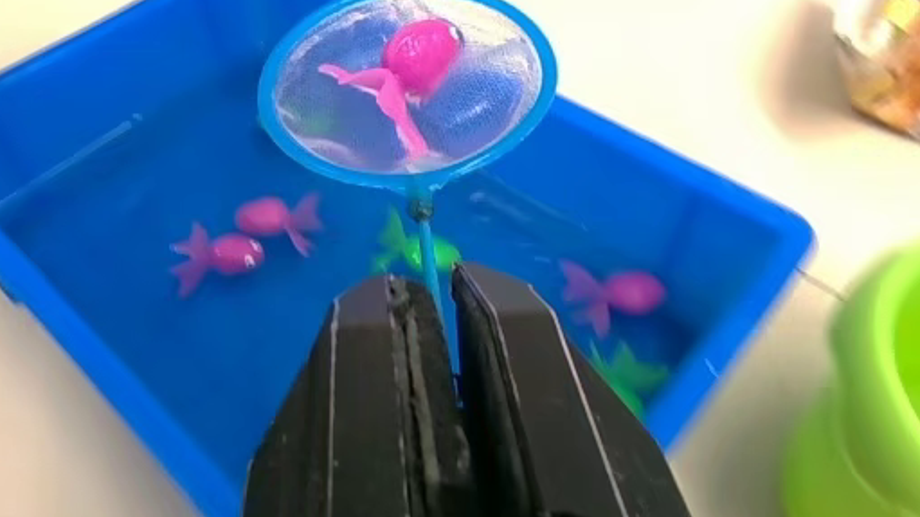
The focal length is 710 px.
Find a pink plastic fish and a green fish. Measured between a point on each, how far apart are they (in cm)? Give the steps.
Pink plastic fish: pixel (632, 292), depth ≈ 26.4 cm
Green fish: pixel (632, 379), depth ≈ 24.4 cm
Gap in the image plane ≈ 2.9 cm
Depth gap = 26.4 − 24.4 = 2.0 cm
Total distance = √(gap in the image plane² + depth gap²) = √(2.9² + 2.0²) = 3.5 cm
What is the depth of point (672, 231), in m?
0.251
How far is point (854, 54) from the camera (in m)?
0.329
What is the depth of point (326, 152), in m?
0.167
